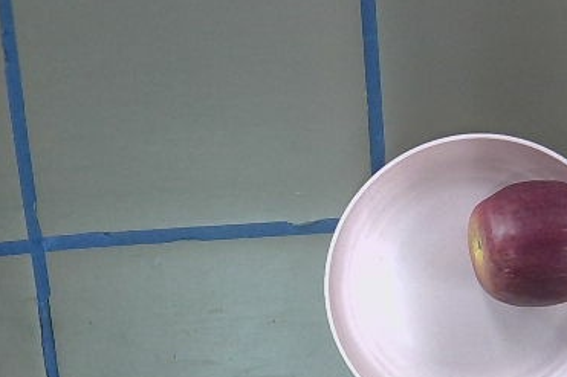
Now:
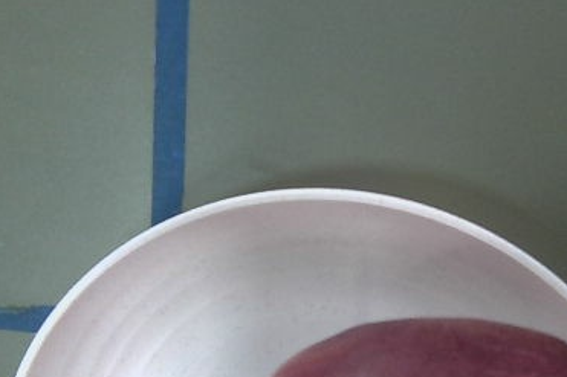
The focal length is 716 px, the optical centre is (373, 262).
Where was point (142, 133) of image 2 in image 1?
[363, 130]
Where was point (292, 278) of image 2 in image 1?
[443, 183]
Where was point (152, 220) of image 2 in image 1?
[372, 168]
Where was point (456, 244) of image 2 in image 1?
[516, 152]
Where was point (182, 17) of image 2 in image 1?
[377, 76]
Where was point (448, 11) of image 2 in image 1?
[494, 56]
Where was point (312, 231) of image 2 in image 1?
[451, 158]
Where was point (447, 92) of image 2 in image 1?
[498, 91]
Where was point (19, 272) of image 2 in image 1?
[308, 205]
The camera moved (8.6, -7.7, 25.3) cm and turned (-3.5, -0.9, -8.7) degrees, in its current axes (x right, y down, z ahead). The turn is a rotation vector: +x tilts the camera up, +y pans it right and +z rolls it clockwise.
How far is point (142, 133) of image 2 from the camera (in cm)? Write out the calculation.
Same point in image 1: (363, 130)
Lens distortion: small
Corrected for the turn = (363, 130) rotated by (3.5, 0.9, 8.7) degrees = (398, 85)
Disparity in x = 398 - 142 = 256 px
Pixels from centre = 398 - 373 = 25 px
Depth = (focal length × move right - pixels from centre × move ahead) / disparity = (716 × 8.6 - 25 × 25.3) / 256 = (6157.6 - 632.5) / 256 = 5525.1 / 256 = 21.6 cm
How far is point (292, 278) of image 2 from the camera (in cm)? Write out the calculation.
Same point in image 1: (443, 183)
Lens distortion: small
Corrected for the turn = (443, 183) rotated by (3.5, 0.9, 8.7) degrees = (470, 151)
Disparity in x = 470 - 292 = 178 px
Pixels from centre = 470 - 373 = 97 px
Depth = (focal length × move right - pixels from centre × move ahead) / disparity = (716 × 8.6 - 97 × 25.3) / 178 = (6157.6 - 2454.1) / 178 = 3703.5 / 178 = 20.8 cm
